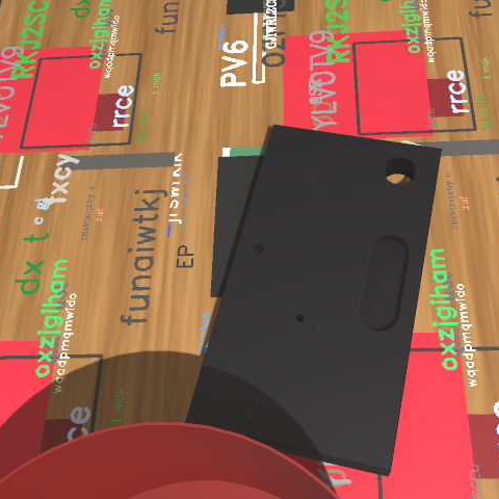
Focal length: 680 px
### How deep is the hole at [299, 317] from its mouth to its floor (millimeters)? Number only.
6

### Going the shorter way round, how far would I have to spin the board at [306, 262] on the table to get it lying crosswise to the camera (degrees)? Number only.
75

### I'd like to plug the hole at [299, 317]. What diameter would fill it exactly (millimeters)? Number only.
4

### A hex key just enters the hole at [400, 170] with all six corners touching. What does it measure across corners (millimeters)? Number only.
18

